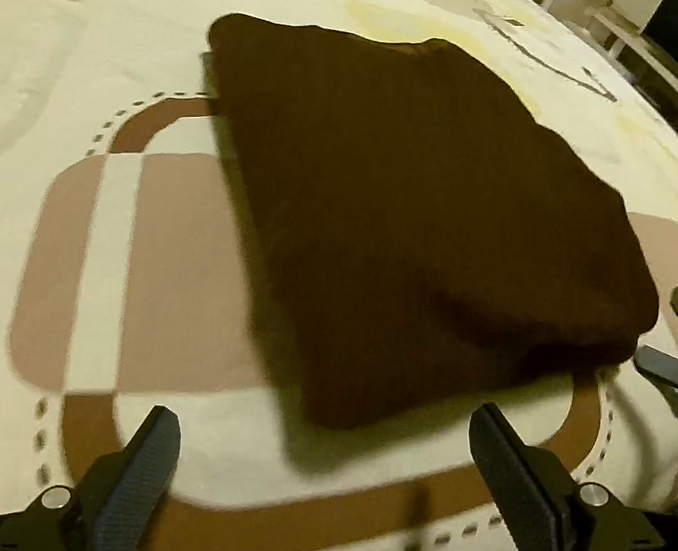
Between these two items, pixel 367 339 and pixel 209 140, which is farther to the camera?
pixel 209 140

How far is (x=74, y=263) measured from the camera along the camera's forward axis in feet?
0.452

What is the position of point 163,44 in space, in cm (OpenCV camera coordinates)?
(-12.3, -16.8, 24.8)

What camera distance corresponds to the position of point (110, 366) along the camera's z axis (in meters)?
0.121

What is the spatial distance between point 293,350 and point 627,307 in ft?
0.508

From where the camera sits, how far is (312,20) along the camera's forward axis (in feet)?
1.101

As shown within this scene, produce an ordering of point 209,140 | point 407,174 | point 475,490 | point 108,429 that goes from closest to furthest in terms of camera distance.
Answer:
1. point 108,429
2. point 475,490
3. point 407,174
4. point 209,140

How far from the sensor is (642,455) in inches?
6.44

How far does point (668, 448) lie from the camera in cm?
17.1

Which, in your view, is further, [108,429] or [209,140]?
[209,140]

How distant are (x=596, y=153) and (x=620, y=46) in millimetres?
1833

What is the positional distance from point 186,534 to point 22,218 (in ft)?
0.470

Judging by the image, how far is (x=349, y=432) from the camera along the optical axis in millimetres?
133

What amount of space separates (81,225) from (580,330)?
0.679 ft

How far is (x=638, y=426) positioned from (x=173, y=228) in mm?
252

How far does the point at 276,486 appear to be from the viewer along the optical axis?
0.381 ft

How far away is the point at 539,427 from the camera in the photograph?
15.6cm

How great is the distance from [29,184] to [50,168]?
0.013 m

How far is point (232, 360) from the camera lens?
136 mm

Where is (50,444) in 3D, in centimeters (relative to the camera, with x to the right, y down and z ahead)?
(-9.0, 5.2, 10.0)

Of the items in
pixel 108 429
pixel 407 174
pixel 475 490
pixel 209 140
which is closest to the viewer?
pixel 108 429

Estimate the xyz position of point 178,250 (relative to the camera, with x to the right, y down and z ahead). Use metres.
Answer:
(-0.062, -0.010, 0.155)

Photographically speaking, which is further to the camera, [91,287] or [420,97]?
[420,97]
